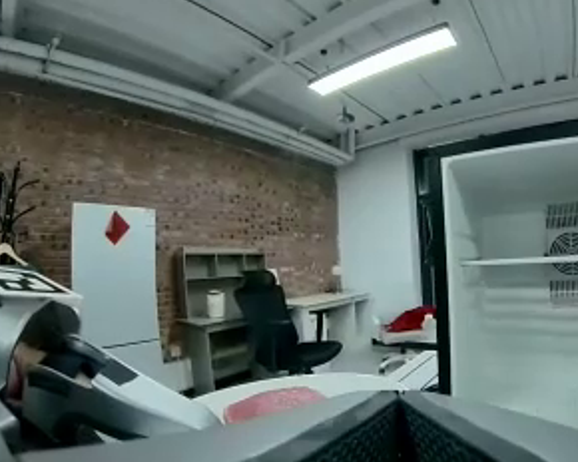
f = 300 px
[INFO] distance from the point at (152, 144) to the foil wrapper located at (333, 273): Foil wrapper not found
